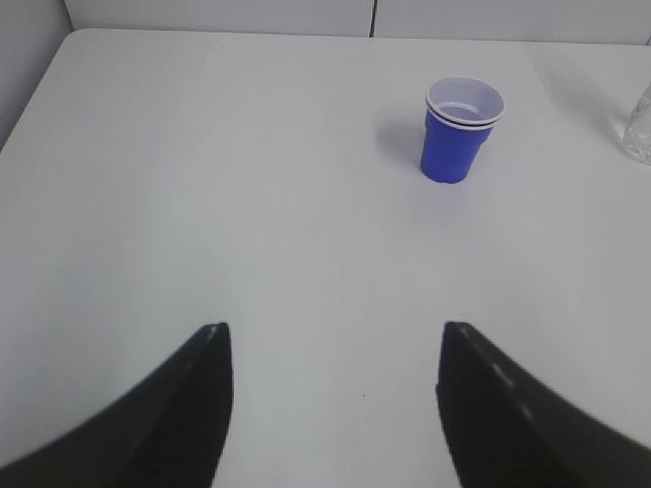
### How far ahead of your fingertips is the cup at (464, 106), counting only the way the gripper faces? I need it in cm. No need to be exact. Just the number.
42

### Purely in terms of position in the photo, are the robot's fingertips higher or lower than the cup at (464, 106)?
Lower.

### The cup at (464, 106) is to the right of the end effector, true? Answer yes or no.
Yes.

